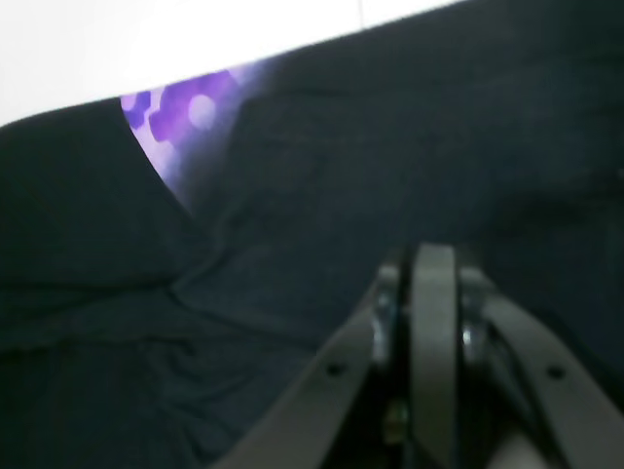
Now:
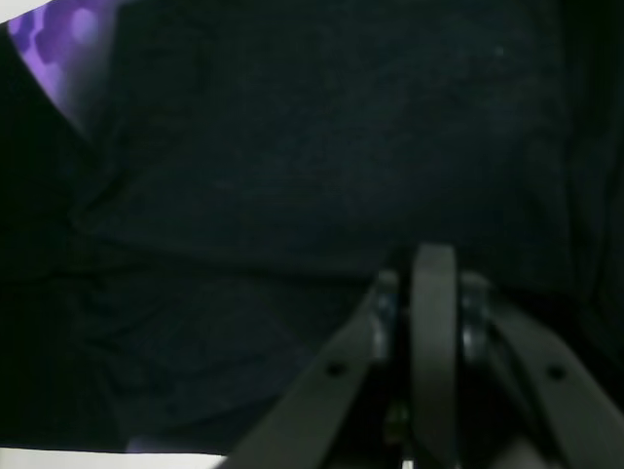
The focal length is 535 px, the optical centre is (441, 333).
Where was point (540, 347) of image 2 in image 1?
on the gripper
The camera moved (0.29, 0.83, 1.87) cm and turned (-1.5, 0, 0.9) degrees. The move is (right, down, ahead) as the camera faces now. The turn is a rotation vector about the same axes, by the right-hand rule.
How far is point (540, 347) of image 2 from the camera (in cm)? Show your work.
In image 1: it moves with the camera, so can't triangulate
Estimated depth ~ 8.7 cm
